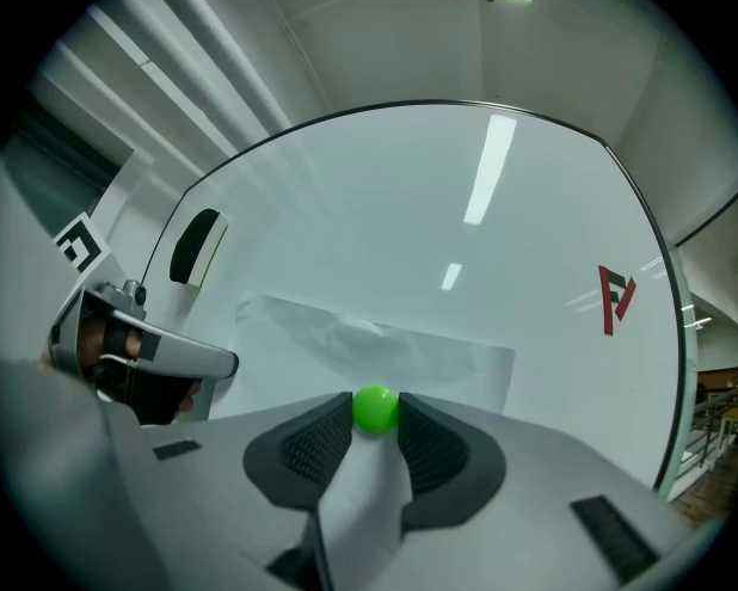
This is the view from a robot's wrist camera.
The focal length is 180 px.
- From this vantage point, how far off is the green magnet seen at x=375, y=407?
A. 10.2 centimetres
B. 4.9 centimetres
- A. 10.2 centimetres
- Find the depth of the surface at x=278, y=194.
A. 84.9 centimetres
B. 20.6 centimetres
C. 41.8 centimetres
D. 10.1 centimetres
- B. 20.6 centimetres
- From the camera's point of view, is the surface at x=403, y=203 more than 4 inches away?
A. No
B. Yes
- B. Yes
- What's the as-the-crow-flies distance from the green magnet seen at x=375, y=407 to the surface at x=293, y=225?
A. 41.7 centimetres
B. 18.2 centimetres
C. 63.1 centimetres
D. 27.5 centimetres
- B. 18.2 centimetres
